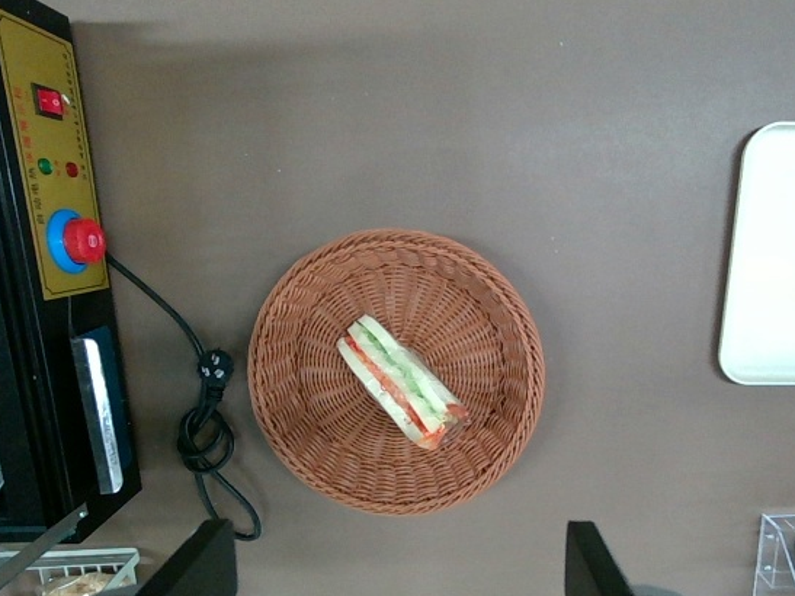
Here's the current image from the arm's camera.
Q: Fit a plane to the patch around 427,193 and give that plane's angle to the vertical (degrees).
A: 90
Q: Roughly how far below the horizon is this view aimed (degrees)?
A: 80
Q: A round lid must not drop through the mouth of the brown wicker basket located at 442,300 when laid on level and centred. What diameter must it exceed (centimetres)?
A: 27
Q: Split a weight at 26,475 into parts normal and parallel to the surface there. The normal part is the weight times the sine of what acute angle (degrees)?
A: 88
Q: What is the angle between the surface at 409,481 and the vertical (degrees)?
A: 41
